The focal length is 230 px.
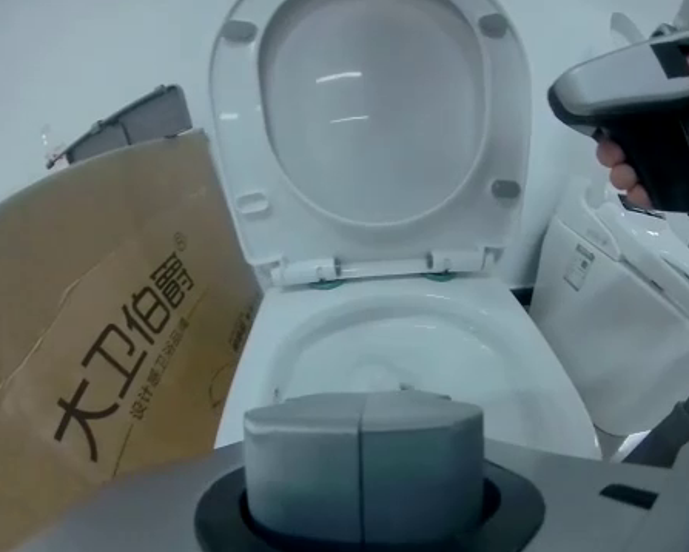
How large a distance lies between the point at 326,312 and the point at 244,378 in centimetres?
13.1

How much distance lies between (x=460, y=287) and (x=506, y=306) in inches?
2.69

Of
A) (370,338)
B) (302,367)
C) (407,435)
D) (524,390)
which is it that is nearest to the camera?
(407,435)

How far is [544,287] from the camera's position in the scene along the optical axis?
0.541 m

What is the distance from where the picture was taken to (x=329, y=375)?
31.2cm

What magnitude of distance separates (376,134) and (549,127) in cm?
57.1

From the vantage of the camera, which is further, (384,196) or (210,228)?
(210,228)

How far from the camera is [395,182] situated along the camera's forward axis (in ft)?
0.866

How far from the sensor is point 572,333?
1.414 ft

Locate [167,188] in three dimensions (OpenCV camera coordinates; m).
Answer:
(-0.321, -0.166, 0.369)

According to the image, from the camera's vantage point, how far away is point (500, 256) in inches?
11.35

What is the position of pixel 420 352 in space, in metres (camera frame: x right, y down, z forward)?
(0.110, 0.110, 0.315)

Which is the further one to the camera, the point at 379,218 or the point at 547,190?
the point at 547,190

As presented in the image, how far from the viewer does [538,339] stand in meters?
0.212

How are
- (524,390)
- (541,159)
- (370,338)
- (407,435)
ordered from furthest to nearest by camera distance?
(541,159) > (370,338) > (524,390) > (407,435)

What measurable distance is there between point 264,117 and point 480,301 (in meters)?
0.339

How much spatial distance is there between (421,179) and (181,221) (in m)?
0.425

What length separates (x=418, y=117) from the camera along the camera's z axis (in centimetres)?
23.4

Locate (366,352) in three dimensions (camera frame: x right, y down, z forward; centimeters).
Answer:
(3.1, 11.4, 33.3)

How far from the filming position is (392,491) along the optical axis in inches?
1.72

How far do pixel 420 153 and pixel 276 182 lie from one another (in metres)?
0.166

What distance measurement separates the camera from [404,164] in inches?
10.06

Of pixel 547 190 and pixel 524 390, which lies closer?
pixel 524 390
